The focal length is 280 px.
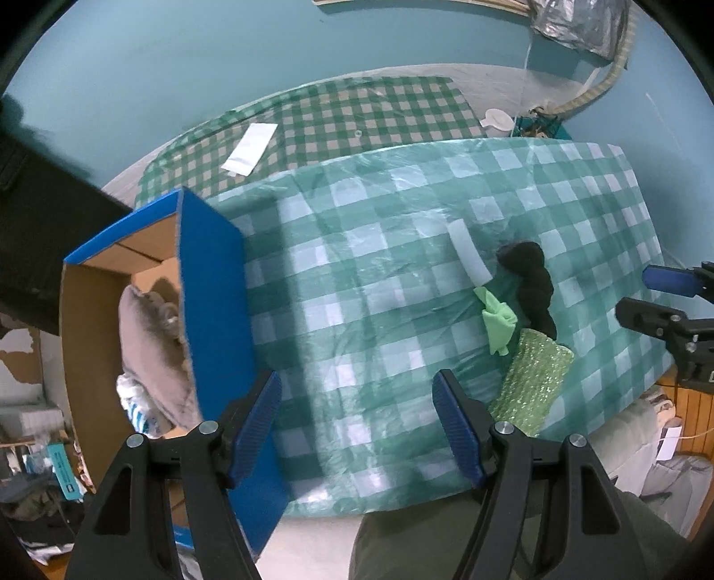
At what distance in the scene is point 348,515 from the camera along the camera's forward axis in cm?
22.6

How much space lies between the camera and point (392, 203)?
27.2cm

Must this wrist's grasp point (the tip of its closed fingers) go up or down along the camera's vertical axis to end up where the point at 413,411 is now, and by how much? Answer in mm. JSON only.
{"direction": "down", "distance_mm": 70}

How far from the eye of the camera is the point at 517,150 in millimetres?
270

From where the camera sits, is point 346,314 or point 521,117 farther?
point 521,117

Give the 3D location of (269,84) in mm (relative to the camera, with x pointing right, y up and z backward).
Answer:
(-260, 658, -608)

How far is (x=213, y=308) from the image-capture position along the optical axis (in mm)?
197

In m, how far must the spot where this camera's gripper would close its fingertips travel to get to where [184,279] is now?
0.129

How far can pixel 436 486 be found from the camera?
0.225 meters

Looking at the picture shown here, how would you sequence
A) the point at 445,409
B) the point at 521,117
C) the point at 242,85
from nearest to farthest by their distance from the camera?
the point at 445,409 < the point at 242,85 < the point at 521,117

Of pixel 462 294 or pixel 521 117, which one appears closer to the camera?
pixel 462 294

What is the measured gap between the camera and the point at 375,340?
0.253m

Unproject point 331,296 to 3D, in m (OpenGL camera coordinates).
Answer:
(-0.023, 0.004, -0.263)

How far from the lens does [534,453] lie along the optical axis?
0.203ft

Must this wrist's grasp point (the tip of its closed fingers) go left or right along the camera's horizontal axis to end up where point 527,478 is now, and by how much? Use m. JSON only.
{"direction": "right", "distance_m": 0.045}

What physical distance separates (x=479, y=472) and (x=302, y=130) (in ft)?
2.723

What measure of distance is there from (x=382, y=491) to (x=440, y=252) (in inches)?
9.87

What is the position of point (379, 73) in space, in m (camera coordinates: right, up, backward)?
(0.077, 0.722, -0.647)

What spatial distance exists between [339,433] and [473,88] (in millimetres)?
1116

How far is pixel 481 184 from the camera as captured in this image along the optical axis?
26.7 cm

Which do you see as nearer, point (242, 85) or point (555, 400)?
point (555, 400)

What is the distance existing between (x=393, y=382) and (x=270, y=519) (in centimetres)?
17.6

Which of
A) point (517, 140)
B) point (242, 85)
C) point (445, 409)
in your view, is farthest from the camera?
point (242, 85)

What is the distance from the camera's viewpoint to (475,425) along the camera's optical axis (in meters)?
0.075

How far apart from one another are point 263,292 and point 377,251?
0.122m

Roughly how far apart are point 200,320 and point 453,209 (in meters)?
0.258

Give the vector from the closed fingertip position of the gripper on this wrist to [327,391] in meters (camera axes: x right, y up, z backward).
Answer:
(-0.027, -0.051, -0.119)
